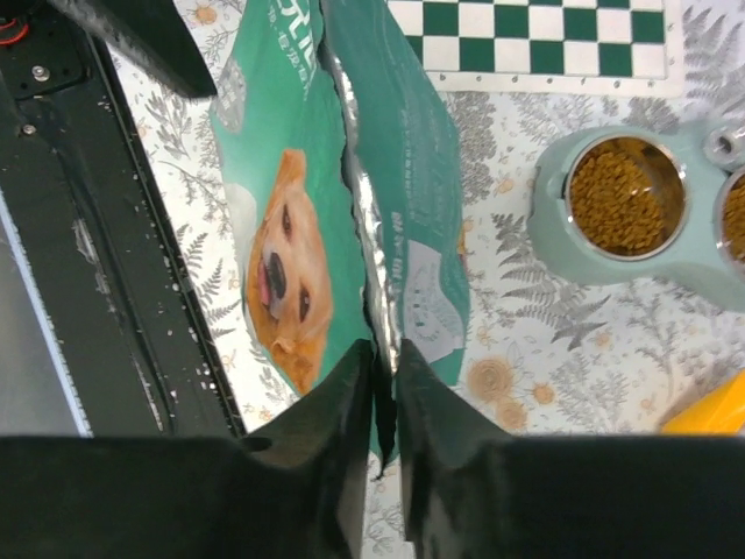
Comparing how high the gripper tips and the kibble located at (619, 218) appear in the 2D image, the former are lower.
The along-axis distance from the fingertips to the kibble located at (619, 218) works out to 0.28 meters.
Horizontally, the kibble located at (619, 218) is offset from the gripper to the right.
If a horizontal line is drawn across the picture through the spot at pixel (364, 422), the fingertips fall above it.
